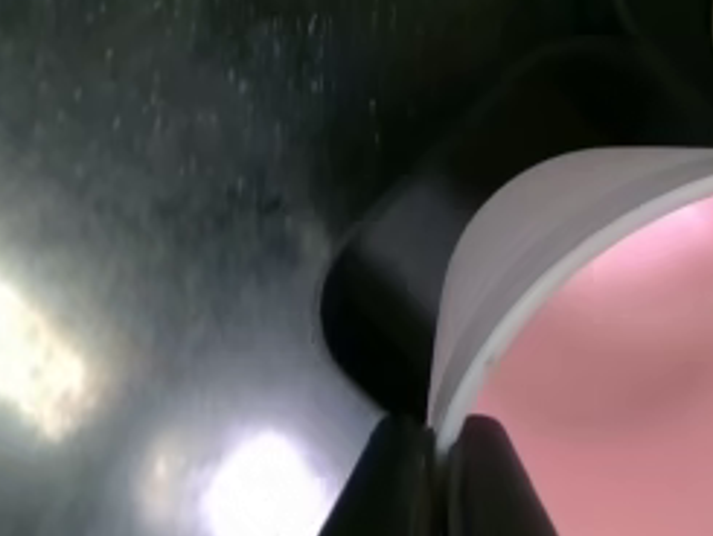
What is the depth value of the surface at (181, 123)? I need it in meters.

That's 0.217 m.

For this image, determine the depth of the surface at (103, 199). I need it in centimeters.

Around 21.9 cm.

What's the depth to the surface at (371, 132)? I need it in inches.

Somewhere near 8.7 in.

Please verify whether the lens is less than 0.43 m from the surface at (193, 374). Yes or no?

Yes.

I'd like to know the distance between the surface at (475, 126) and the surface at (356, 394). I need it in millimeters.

I'd say 71 mm.

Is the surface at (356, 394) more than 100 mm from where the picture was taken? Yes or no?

Yes.

